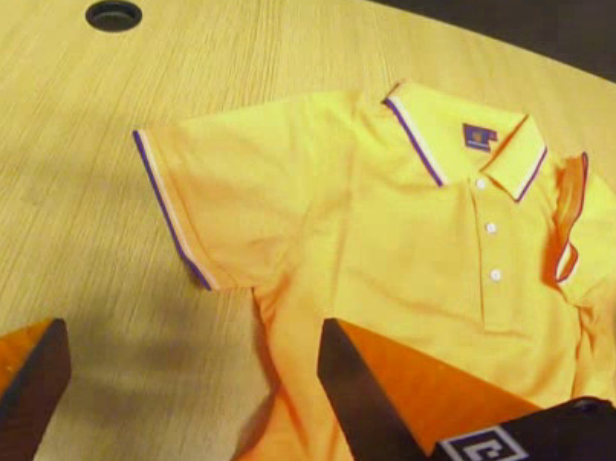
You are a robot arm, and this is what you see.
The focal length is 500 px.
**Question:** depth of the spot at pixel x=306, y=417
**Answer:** About 268 millimeters.

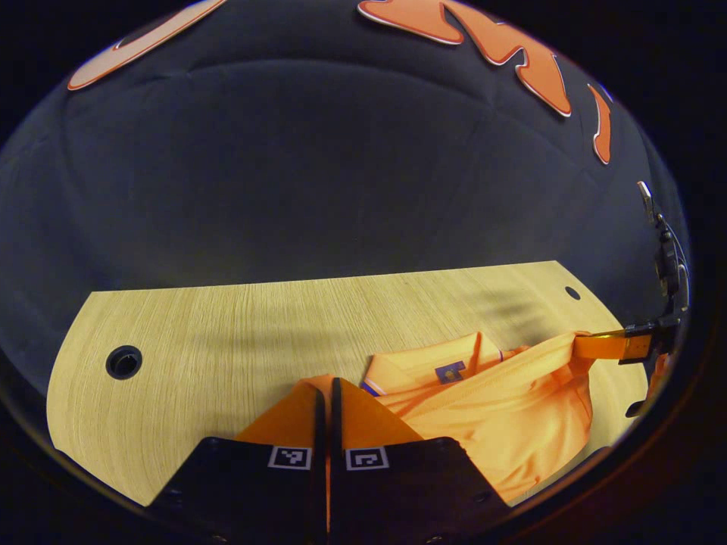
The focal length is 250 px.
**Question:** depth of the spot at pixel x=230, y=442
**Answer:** About 56 millimeters.

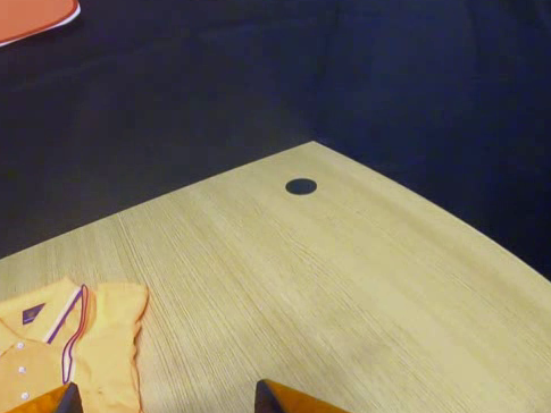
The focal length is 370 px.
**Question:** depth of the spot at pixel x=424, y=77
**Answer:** About 754 millimeters.

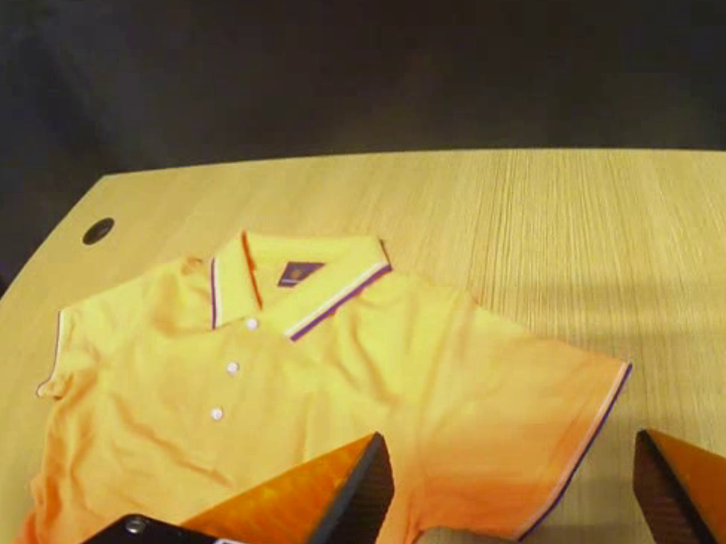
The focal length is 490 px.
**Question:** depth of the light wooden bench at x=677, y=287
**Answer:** About 282 millimeters.

